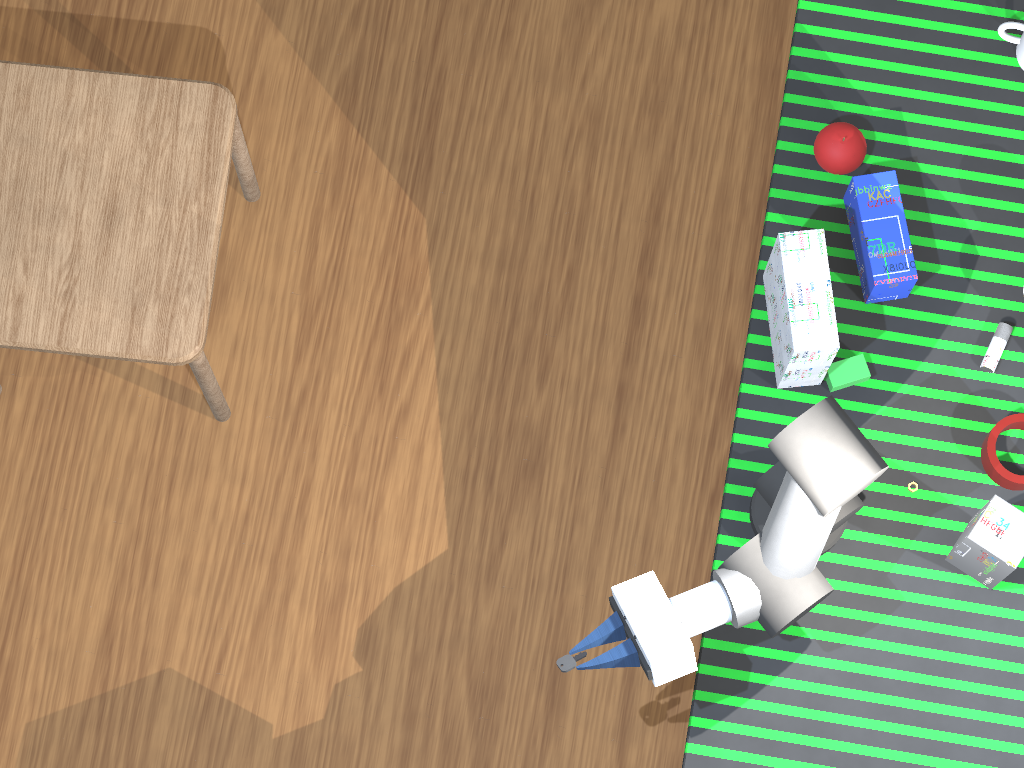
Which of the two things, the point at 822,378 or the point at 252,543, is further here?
the point at 252,543

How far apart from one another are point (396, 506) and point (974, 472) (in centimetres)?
104.2

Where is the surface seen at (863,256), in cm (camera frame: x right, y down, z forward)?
(48.9, -17.7, 356.9)

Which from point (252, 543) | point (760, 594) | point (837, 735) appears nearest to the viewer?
point (760, 594)

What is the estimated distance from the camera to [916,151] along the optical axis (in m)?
3.67

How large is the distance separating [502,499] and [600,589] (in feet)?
0.71

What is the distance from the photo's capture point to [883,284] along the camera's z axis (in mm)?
3522

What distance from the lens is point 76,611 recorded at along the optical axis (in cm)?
414.1

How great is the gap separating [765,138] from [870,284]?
0.84m

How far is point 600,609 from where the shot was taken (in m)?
4.15

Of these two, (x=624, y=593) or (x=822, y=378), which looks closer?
(x=624, y=593)

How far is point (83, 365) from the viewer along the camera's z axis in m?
4.24

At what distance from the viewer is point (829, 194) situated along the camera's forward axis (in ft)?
11.98

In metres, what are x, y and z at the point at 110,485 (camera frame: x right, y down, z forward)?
(-0.656, 0.166, 4.190)

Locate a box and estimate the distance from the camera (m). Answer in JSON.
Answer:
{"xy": [990, 543], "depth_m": 3.358}

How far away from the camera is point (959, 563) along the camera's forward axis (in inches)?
137.76

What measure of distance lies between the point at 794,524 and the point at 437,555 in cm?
112.2

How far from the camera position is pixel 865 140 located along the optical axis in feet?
11.91
